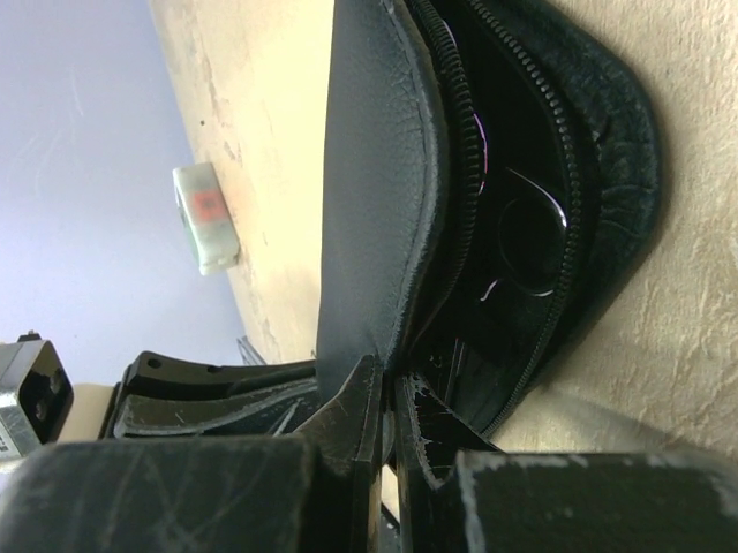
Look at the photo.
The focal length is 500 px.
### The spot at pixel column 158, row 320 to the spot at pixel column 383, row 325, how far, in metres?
That's roughly 0.689 metres.

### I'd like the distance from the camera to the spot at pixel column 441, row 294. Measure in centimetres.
Roughly 12.3 centimetres.

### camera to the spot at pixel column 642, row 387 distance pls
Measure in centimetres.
Looks like 10.7 centimetres.

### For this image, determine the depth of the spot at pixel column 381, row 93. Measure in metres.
Somewhere near 0.132 metres.

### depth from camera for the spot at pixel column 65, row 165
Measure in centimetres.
Somewhere near 68.2 centimetres.

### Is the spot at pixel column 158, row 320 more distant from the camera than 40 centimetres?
Yep

